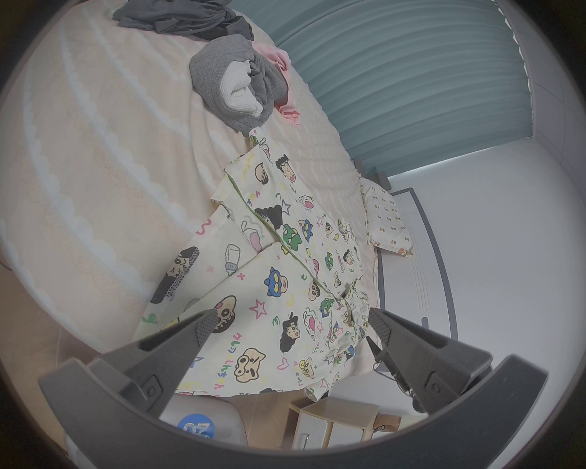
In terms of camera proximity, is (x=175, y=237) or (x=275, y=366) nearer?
(x=175, y=237)

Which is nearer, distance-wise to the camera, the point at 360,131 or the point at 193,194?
the point at 193,194

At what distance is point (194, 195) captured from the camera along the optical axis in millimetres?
155

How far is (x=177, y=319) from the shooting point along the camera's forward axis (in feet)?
0.375

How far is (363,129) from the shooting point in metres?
1.208

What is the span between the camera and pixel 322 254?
36.5 cm

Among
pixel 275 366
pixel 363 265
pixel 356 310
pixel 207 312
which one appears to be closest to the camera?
pixel 207 312

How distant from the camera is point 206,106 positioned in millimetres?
191

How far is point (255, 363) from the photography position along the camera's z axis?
0.161 metres

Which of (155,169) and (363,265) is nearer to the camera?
(155,169)

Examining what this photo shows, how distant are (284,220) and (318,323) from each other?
212mm

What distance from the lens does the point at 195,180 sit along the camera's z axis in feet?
0.515

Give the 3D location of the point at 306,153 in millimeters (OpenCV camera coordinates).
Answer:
(44, -243, 445)

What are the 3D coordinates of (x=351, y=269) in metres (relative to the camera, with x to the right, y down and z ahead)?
(0.196, 0.116, 0.501)

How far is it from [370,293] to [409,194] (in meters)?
1.102

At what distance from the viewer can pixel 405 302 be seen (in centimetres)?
79.0

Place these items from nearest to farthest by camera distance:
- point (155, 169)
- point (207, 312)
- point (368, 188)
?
1. point (207, 312)
2. point (155, 169)
3. point (368, 188)

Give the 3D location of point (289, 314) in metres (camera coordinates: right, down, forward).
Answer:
(-0.004, 0.123, 0.230)

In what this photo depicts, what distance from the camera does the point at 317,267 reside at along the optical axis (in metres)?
0.341

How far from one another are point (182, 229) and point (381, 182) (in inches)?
66.17

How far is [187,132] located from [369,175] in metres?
1.824

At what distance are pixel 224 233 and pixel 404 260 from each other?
1.169 metres

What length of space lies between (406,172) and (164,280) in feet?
6.504
